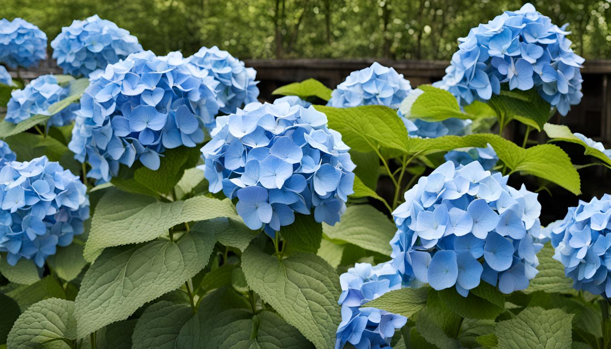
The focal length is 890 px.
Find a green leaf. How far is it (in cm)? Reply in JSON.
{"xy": [145, 219], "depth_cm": 106.4}
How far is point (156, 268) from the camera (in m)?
1.03
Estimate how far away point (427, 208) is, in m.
0.95
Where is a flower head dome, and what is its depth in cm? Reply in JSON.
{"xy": [279, 164], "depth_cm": 96.2}
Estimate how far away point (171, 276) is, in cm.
100.8
